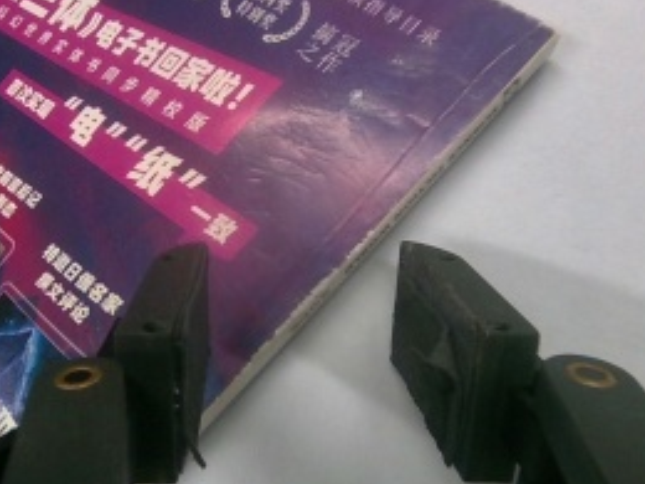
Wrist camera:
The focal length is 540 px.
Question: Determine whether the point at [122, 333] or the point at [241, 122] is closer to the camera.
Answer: point at [122, 333]

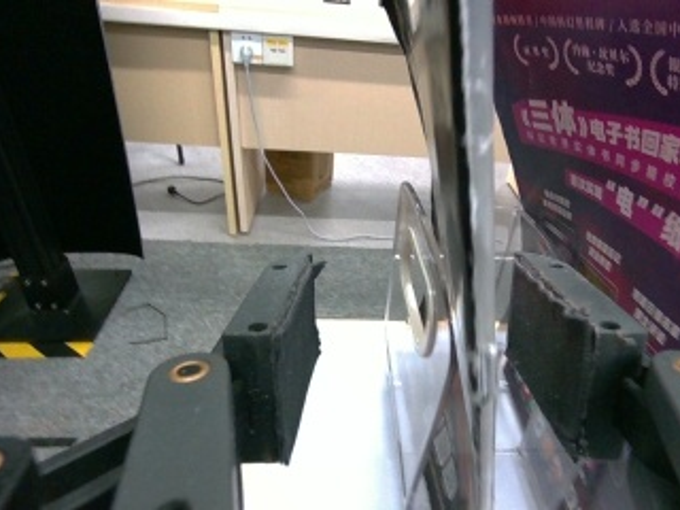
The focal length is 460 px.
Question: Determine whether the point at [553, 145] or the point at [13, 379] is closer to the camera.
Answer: point at [553, 145]

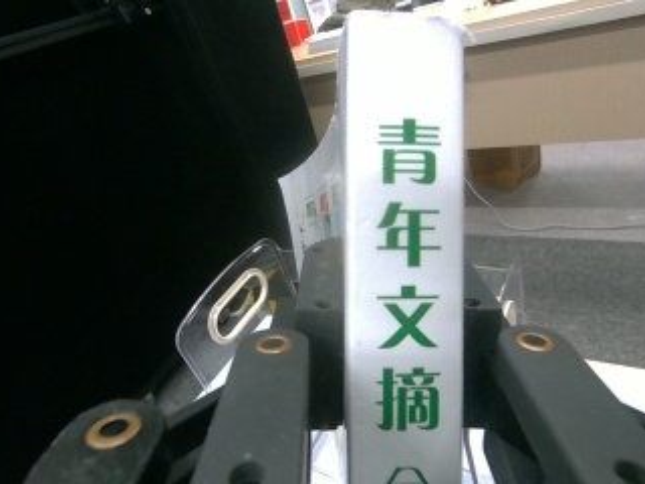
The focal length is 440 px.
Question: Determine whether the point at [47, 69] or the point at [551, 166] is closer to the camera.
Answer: point at [47, 69]

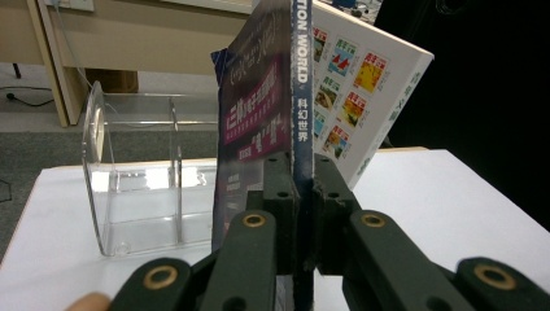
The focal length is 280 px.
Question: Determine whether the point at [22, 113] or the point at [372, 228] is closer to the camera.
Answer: point at [372, 228]

